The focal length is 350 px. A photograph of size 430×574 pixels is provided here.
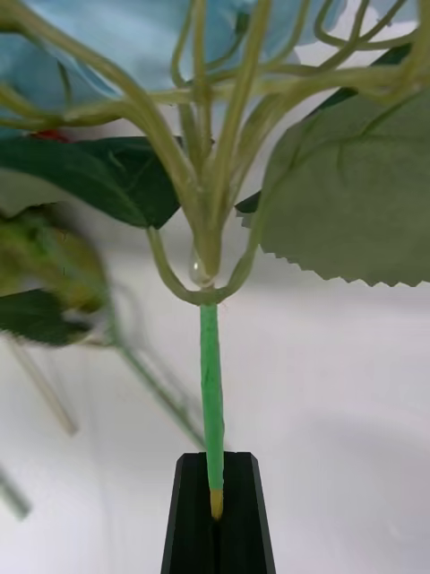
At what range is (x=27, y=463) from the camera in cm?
29.2

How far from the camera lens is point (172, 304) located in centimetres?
21.0

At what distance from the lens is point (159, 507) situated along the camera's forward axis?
0.859 feet

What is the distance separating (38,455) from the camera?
286 millimetres

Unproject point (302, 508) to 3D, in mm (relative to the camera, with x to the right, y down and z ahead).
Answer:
(59, 142, 225)

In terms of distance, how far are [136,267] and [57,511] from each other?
0.240 metres

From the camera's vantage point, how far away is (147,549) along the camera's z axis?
0.919ft

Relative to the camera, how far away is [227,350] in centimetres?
20.8

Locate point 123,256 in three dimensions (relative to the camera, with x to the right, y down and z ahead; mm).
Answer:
(-52, -19, 211)

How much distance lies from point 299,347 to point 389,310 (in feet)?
0.163

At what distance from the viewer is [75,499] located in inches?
11.33

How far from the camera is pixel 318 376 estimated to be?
0.196 meters

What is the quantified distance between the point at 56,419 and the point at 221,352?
0.149 m

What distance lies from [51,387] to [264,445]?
0.520ft

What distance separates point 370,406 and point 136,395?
0.145 meters

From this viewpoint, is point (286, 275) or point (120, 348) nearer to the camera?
point (286, 275)

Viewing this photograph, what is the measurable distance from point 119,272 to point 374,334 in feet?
0.485

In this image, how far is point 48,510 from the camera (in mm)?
303

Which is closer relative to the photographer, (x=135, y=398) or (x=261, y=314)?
(x=261, y=314)

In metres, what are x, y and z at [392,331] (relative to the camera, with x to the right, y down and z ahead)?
(0.093, 0.022, 0.178)
